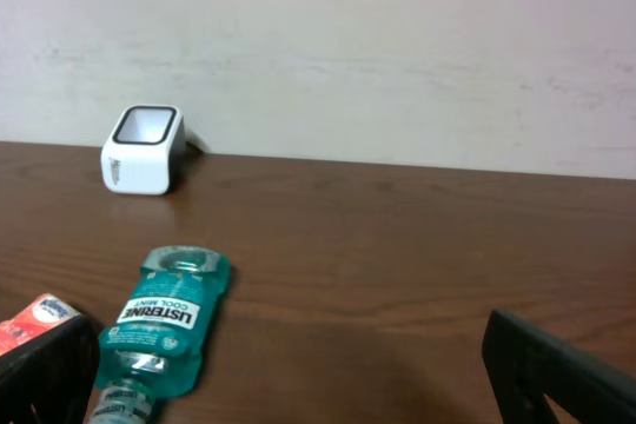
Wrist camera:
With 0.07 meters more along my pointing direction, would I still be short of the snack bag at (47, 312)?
Yes
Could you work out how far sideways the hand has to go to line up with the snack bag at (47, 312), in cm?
Left by 17.5 centimeters
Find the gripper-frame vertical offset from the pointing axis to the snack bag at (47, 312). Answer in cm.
Down by 11.4 centimeters
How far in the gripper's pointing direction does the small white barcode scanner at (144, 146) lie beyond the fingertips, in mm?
394 millimeters
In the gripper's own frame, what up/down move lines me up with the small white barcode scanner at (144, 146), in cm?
Down by 5.4 centimeters
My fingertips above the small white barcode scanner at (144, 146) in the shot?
No
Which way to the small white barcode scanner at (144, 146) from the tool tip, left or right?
Left
